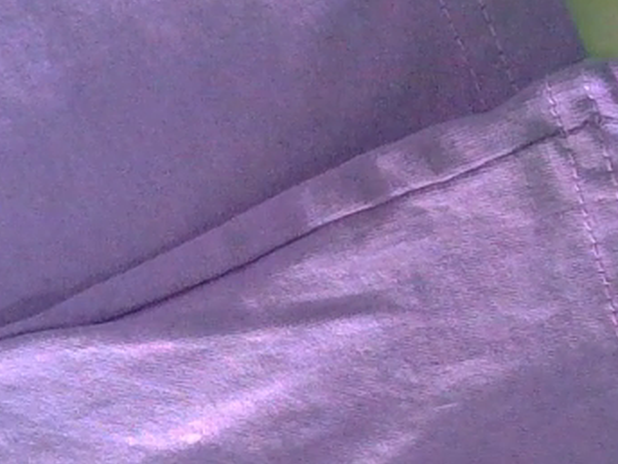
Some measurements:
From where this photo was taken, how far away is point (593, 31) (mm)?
Approximately 125 millimeters.
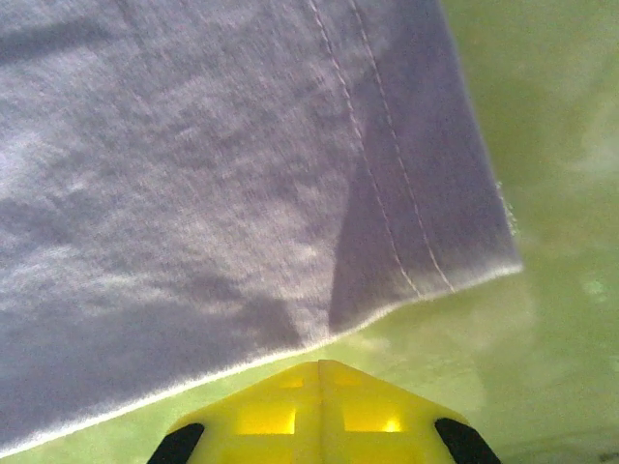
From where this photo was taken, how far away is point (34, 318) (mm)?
Approximately 114 millimeters.
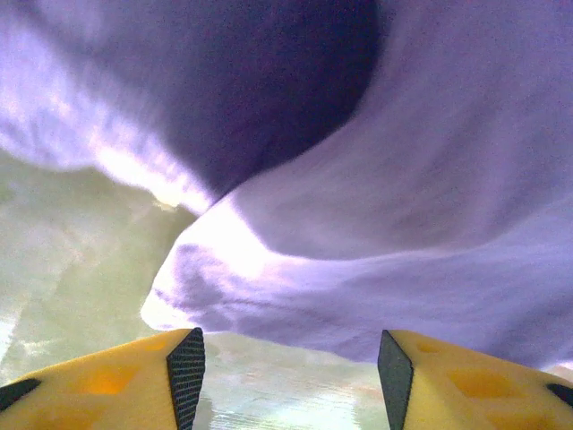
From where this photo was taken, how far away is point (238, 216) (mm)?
Approximately 101 millimeters.
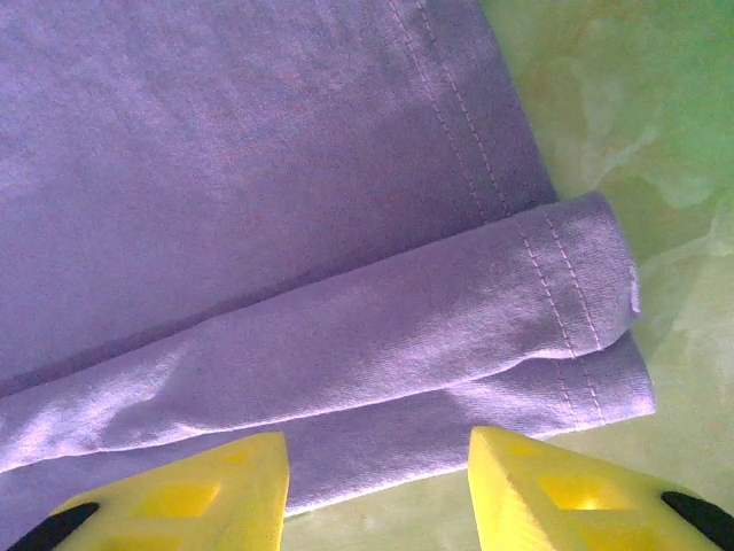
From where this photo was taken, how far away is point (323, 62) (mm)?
Approximately 126 millimeters.
